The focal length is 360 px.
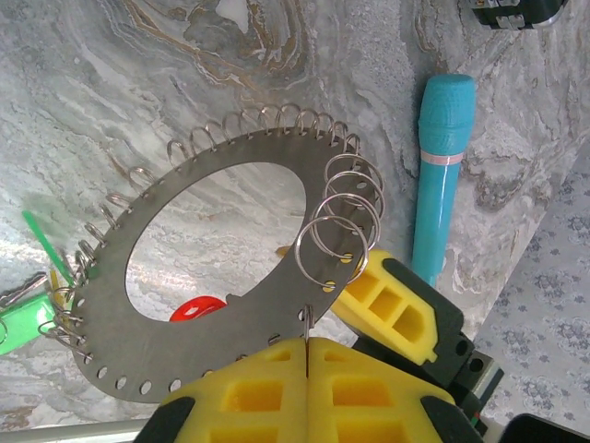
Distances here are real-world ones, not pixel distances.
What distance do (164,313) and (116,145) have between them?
0.121 metres

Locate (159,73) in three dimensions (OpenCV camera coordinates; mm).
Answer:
(-77, -82, 198)

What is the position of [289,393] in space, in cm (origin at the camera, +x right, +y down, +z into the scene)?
(-0.2, 3.1, 6.4)

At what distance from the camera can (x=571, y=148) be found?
1.775 ft

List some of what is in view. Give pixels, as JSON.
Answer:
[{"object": "keyring", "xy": [267, 318]}]

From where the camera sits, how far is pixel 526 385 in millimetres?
607

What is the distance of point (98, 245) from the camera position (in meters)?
0.210

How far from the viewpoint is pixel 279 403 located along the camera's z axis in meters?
0.068

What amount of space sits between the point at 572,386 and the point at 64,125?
737 millimetres

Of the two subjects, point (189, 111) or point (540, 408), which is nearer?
point (189, 111)

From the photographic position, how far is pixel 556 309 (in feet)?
1.986

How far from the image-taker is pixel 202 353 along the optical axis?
11.2cm

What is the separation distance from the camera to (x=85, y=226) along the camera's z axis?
0.202m

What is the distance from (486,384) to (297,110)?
196 mm

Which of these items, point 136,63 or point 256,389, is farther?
point 136,63

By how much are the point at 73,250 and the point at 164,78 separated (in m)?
0.111

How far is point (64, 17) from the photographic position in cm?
16.7

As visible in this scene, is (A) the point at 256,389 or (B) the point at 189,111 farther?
(B) the point at 189,111
